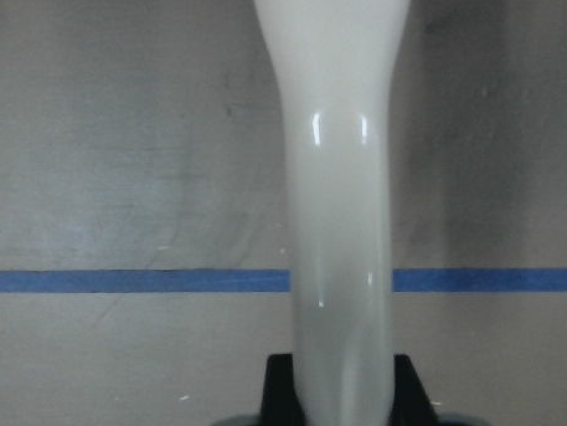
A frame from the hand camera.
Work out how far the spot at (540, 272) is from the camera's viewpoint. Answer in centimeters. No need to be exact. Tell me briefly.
Looking through the camera, the spot at (540, 272) is about 22 centimeters away.
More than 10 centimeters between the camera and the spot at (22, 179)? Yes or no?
Yes.
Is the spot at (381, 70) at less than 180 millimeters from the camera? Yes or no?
Yes.
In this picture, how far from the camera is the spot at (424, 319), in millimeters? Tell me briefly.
In camera coordinates, the spot at (424, 319) has a depth of 229 millimeters.
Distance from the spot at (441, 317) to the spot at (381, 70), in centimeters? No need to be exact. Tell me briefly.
The 3D distance between the spot at (381, 70) and the spot at (441, 317) comes to 14 centimeters.
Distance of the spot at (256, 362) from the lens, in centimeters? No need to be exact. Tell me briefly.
From the viewpoint of this photo, the spot at (256, 362) is 24 centimeters away.
